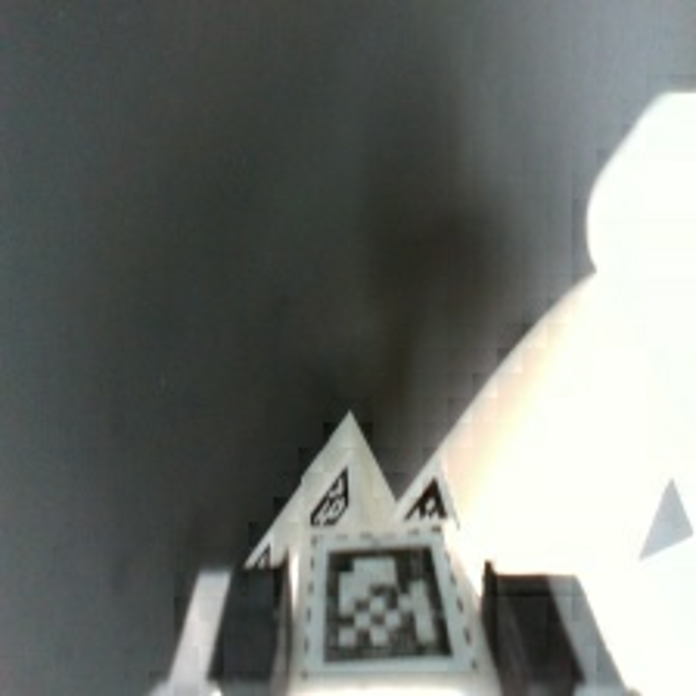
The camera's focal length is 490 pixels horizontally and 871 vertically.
(1) What is the distance between the camera and pixel x=650, y=228 (centimeters)? Digits only.
Solution: 13.8
(2) From the camera, how far is pixel x=191, y=517 (centimeters)? Digits only.
Solution: 23.2
(3) camera to pixel x=247, y=184 distance pls
Report lengths in centimeters. Digits only.
Solution: 21.0
(4) I need to know which of pixel x=421, y=374 and pixel x=570, y=532 is farther from the camera.
Solution: pixel x=421, y=374
(5) From where the camera sits, does pixel x=417, y=172 lie nearer than pixel x=483, y=417?
Solution: no
